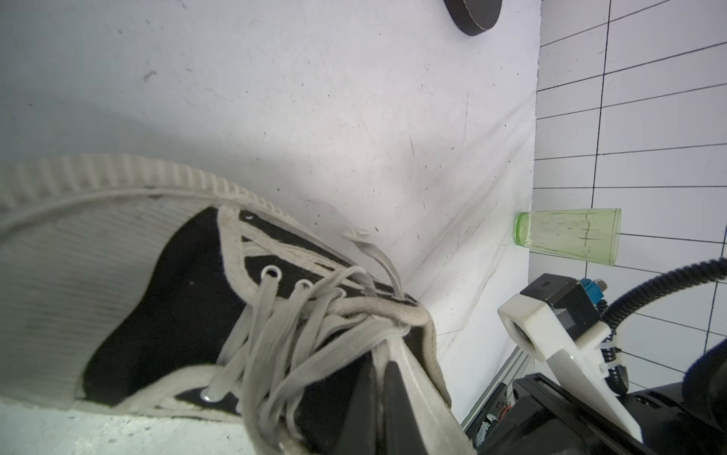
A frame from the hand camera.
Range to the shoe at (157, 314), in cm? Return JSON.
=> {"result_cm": 10.2}
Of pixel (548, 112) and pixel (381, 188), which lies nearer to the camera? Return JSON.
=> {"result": "pixel (381, 188)"}
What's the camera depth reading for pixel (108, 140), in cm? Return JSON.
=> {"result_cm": 11.1}
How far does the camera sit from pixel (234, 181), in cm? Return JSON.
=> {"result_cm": 14.6}
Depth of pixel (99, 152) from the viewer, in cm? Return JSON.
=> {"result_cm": 10.9}
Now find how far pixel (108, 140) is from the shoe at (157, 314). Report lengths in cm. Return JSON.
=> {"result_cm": 7.4}
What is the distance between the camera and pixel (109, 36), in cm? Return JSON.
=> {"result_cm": 10.8}
